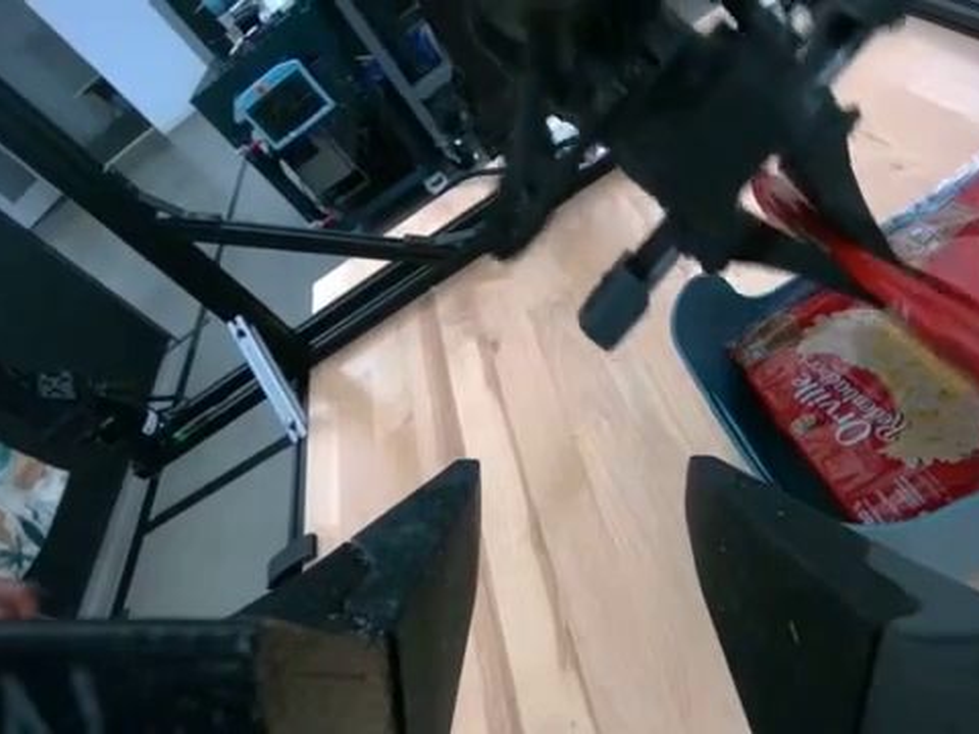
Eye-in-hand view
How far to the left or right of where the gripper is pointing is the popcorn bag at pixel (906, 437), in cm? right 17.2cm
would 30cm of forward travel leave the gripper short of the popcorn bag at pixel (906, 437)
Reply YES or NO. NO
